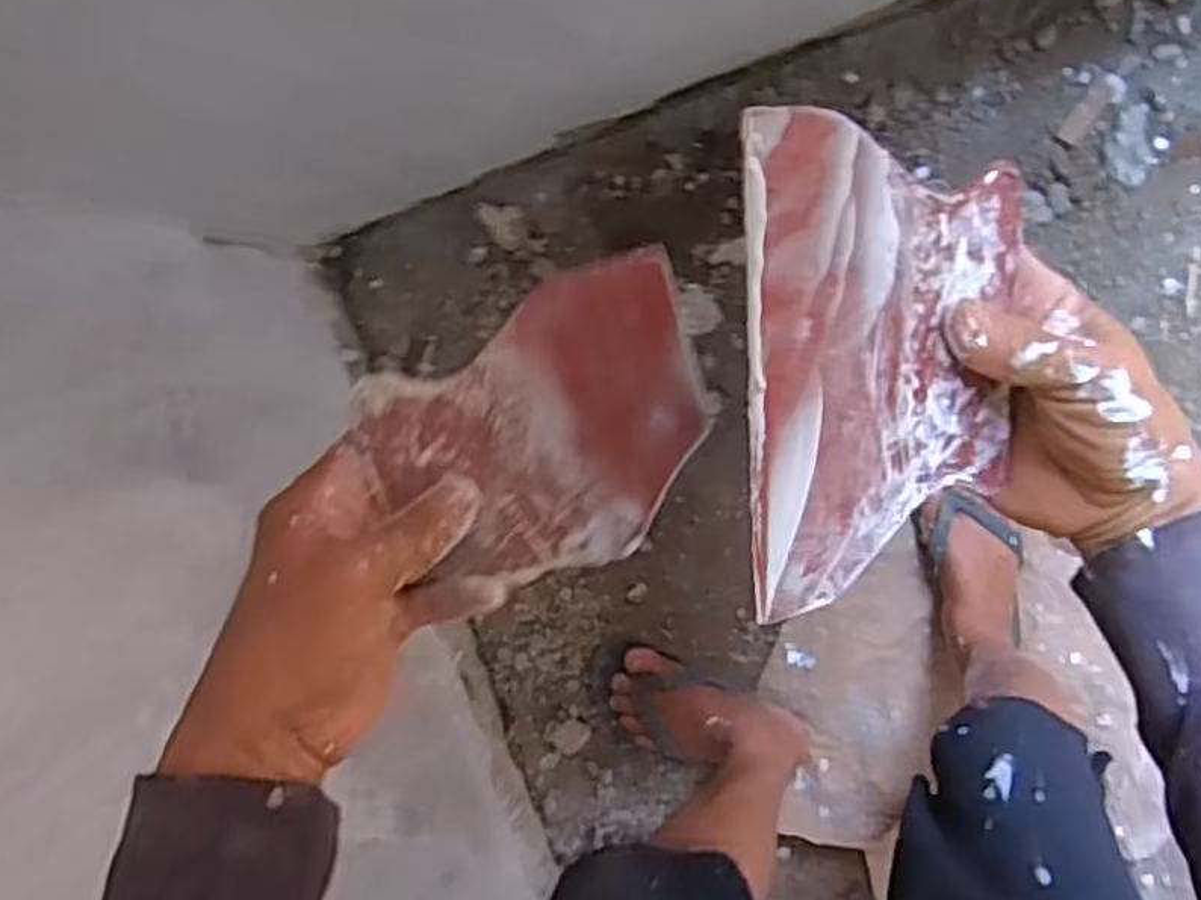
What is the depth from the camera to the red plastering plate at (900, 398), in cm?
34.8
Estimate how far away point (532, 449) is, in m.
0.39
